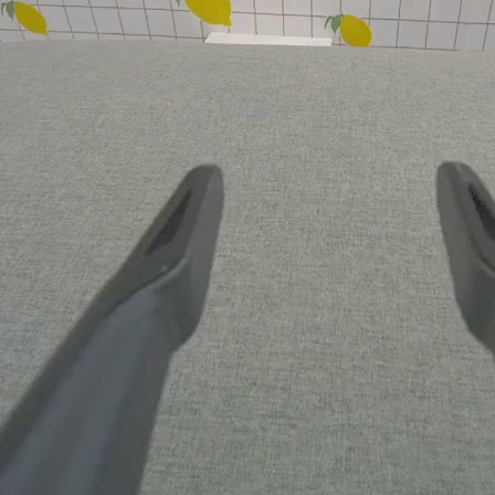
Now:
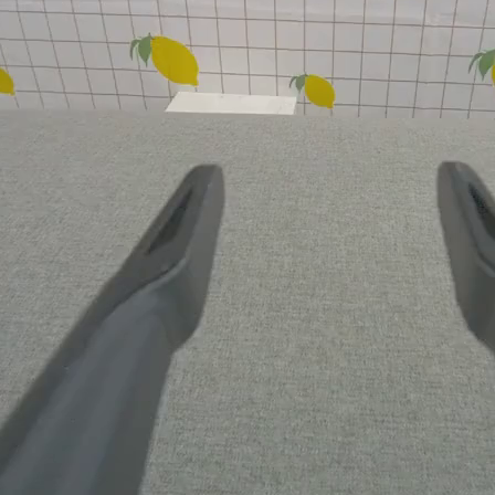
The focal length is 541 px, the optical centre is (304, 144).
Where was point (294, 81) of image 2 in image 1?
[329, 21]
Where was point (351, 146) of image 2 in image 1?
[401, 75]
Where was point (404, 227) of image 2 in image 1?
[464, 155]
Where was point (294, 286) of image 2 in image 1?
[348, 213]
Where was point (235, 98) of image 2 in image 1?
[269, 39]
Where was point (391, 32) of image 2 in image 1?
out of view
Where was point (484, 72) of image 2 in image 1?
out of view
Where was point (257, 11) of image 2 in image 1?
out of view
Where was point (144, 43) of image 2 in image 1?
out of view
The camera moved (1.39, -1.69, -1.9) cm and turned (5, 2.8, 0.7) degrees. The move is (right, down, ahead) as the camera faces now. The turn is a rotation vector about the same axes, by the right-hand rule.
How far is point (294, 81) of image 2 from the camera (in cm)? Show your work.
Match in image 1: (329, 21)
Lens distortion: small
Corrected for the turn = (329, 21) rotated by (-5, -2.8, -0.7) degrees = (301, 70)
Parallax in y = 70 - 81 = -11 px
Pixels from centre = 70 - 144 = -74 px
Depth = (focal length * move down - pixels from centre * move ahead) / parallax = (541 * (-1.69) - (-74) * (-1.9)) / (-11) = (-914.29 - 140.6) / (-11) = -1054.89 / (-11) = 95.9 cm
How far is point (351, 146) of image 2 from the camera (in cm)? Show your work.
Match in image 1: (401, 75)
Lens distortion: small
Corrected for the turn = (401, 75) rotated by (-5, -2.8, -0.7) degrees = (373, 122)
Parallax in y = 122 - 146 = -24 px
Pixels from centre = 122 - 144 = -22 px
Depth = (focal length * move down - pixels from centre * move ahead) / parallax = (541 * (-1.69) - (-22) * (-1.9)) / (-24) = (-914.29 - 41.8) / (-24) = -956.09 / (-24) = 39.8 cm
